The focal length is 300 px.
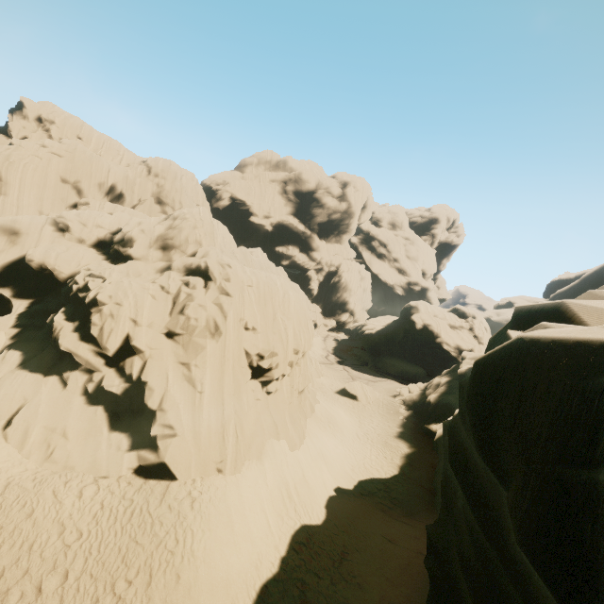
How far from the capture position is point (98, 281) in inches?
745

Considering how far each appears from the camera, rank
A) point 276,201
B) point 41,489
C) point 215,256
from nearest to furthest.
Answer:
point 41,489 < point 215,256 < point 276,201

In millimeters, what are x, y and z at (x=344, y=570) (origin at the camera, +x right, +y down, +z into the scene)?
(1532, 9578, 10773)

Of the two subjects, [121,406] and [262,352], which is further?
[262,352]

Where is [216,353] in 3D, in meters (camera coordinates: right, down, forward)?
(-4.41, 2.66, 15.60)

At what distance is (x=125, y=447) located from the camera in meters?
12.1

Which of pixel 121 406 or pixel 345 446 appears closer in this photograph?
pixel 121 406

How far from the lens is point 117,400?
46.2ft

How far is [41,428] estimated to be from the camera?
41.5 ft

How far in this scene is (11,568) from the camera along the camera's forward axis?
8078mm

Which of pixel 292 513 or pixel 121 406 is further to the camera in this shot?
pixel 121 406

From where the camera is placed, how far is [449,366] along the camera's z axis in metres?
42.6

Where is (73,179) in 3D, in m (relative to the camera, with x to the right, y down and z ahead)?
(-25.24, -13.48, 33.31)

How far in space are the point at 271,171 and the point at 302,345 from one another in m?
66.6

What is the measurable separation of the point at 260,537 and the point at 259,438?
4830mm

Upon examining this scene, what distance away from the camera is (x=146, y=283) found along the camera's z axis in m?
19.5

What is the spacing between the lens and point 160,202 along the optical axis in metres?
42.8

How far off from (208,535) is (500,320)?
81115mm

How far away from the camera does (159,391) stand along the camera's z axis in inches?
535

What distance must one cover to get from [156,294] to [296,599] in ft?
52.4

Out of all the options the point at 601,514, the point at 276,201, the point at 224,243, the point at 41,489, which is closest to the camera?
the point at 601,514

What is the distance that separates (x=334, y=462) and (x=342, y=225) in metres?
60.2

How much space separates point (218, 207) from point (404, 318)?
4344 cm
